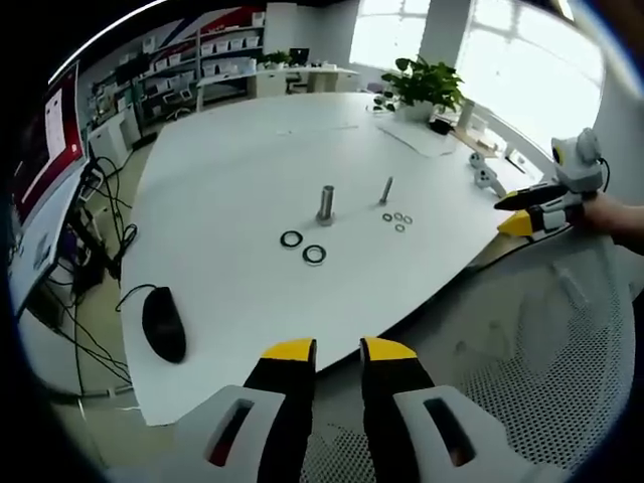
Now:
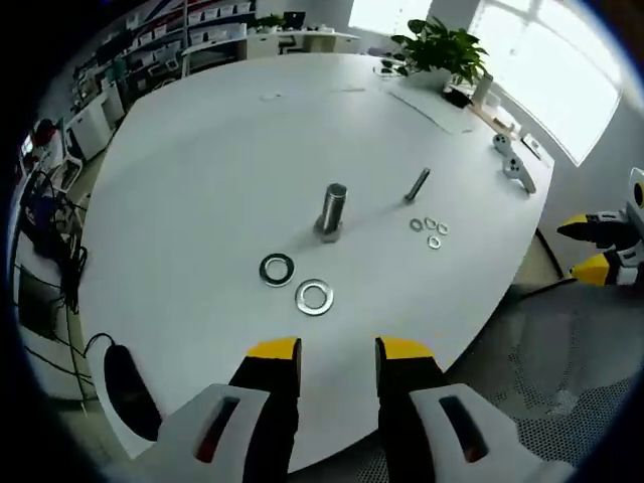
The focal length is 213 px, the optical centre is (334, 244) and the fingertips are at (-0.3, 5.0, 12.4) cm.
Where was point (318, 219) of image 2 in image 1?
[319, 211]
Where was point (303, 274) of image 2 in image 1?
[308, 242]
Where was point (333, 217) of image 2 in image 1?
[327, 207]
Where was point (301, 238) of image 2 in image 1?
[307, 223]
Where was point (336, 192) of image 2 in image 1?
[328, 189]
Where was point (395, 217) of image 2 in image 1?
[373, 212]
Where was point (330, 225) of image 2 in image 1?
[326, 214]
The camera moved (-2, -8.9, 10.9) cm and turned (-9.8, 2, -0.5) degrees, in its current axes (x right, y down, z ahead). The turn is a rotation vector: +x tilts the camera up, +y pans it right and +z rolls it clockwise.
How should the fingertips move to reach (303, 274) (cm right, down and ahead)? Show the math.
Same point in image 1: (308, 242)
Lens distortion: small
Corrected for the turn = (308, 242) rotated by (9.8, -2, 0.5) degrees = (300, 205)
Parallax in y = 205 - 274 = -69 px
Pixels from centre = 205 - 244 = -39 px
Depth = (focal length * move down - pixels from centre * move ahead) / parallax = (213 * (-8.9) - (-39) * 10.9) / (-69) = (-1895.7 - (-425.1)) / (-69) = -1470.6 / (-69) = 21.3 cm
Right of the camera = (x - centre x) * depth / focal length = (303 - 334) * 21.3 / 213 = -3.1 cm
Down from the camera = (y - centre y) * depth / focal length = (274 - 244) * 21.3 / 213 = 3.0 cm
Offset = (right, down, depth) - fingertips = (-3.1, 3.0, 21.3) - (-0.3, 5.0, 12.4) = (-2.8, -2.0, 8.9) cm
Between the fingers? no
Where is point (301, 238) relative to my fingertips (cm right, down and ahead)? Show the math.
Same point in image 1: (307, 223)
Lens distortion: small
Corrected for the turn = (307, 223) rotated by (9.8, -2, 0.5) degrees = (299, 185)
Parallax in y = 185 - 238 = -53 px
Pixels from centre = 185 - 244 = -59 px
Depth = (focal length * move down - pixels from centre * move ahead) / parallax = (213 * (-8.9) - (-59) * 10.9) / (-53) = (-1895.7 - (-643.1)) / (-53) = -1252.6 / (-53) = 23.6 cm
Right of the camera = (x - centre x) * depth / focal length = (301 - 334) * 23.6 / 213 = -3.7 cm
Down from the camera = (y - centre y) * depth / focal length = (238 - 244) * 23.6 / 213 = -0.7 cm
Offset = (right, down, depth) - fingertips = (-3.7, -0.7, 23.6) - (-0.3, 5.0, 12.4) = (-3.4, -5.7, 11.2) cm
Between the fingers? no
